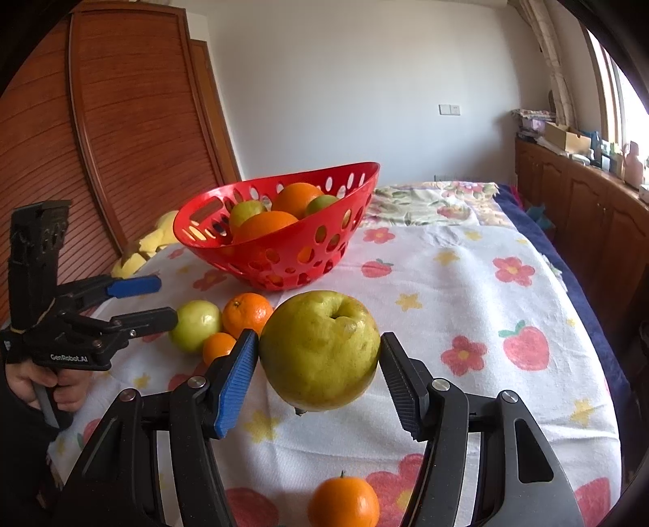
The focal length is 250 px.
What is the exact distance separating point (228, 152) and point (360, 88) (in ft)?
4.24

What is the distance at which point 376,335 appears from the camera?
0.10 m

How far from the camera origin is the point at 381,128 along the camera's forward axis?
169.5cm

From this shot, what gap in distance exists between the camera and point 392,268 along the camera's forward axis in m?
0.26

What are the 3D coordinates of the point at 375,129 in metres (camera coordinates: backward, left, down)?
(-1.712, -0.454, -1.092)

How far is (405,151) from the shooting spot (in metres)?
1.75

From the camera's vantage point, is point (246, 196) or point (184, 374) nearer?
point (184, 374)

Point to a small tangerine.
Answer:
(344, 502)

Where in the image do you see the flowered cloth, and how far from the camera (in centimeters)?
[467, 284], 21.2 centimeters

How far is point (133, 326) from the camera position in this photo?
0.435ft

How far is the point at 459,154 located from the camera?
1608 millimetres

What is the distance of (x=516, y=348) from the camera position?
140 millimetres

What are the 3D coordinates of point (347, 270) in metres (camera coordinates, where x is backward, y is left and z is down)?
(-0.275, -0.032, 0.002)

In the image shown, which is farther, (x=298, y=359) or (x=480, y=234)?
(x=480, y=234)

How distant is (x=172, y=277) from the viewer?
1.144 feet

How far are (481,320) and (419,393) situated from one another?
148 millimetres

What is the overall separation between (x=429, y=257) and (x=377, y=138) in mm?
1837

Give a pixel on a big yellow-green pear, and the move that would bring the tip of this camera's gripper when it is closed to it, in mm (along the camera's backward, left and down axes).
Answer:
[321, 349], offset (36, 0, -6)

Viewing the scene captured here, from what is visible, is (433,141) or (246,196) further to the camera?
(433,141)

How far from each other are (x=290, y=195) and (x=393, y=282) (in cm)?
15.8
